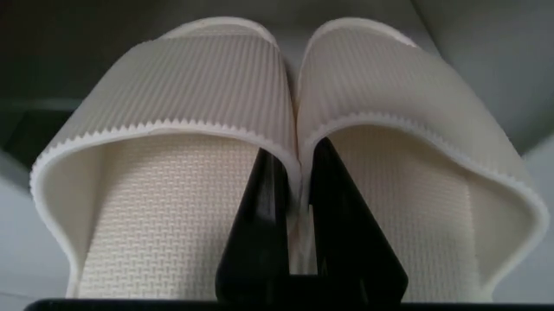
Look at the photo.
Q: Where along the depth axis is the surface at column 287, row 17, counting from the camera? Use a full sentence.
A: The estimated depth of the surface at column 287, row 17 from the camera is 30.0 cm.
